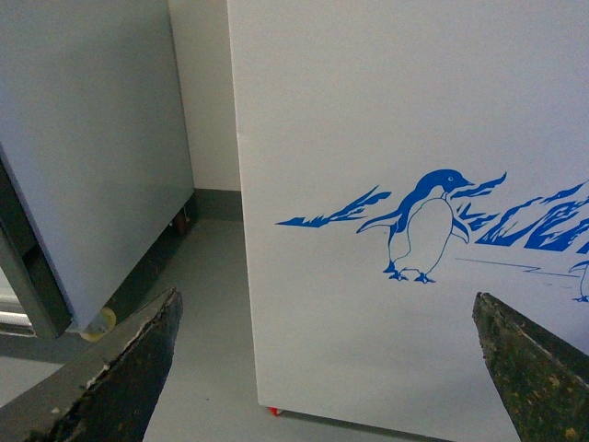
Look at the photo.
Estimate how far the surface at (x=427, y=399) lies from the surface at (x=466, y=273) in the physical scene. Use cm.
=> The estimated distance from the surface at (x=427, y=399) to the surface at (x=466, y=273) is 21 cm.
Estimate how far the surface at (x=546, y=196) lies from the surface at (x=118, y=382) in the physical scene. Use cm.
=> The estimated distance from the surface at (x=546, y=196) to the surface at (x=118, y=382) is 36 cm.
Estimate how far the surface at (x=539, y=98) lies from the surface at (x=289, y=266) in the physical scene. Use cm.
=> The estimated distance from the surface at (x=539, y=98) to the surface at (x=289, y=266) is 28 cm.
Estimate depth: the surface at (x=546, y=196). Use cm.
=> The surface at (x=546, y=196) lies at roughly 32 cm from the camera.
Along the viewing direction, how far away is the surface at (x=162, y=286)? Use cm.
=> In camera coordinates, the surface at (x=162, y=286) has a depth of 81 cm.
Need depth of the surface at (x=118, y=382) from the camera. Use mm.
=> The range from the camera to the surface at (x=118, y=382) is 70 mm.
